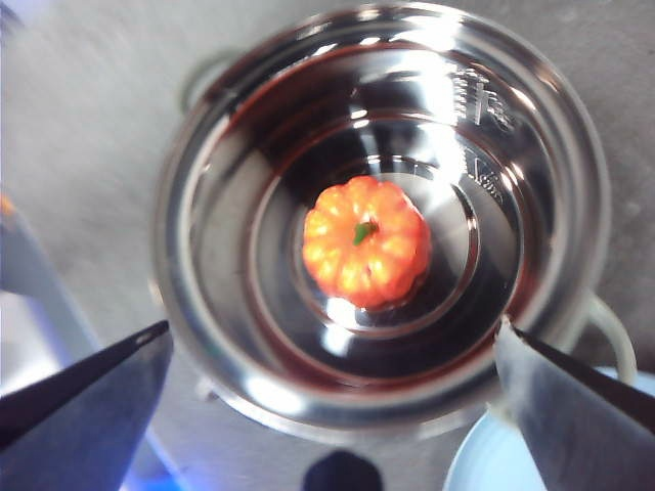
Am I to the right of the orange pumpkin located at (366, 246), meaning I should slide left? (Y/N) N
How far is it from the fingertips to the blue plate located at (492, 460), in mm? Roughly 234 mm
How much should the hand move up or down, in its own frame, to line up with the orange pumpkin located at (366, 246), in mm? 22 mm down
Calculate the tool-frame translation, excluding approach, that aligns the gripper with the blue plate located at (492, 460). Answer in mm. 104 mm right; 172 mm down
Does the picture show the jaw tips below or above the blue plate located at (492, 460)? Above
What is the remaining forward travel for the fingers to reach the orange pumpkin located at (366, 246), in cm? Roughly 12.6 cm
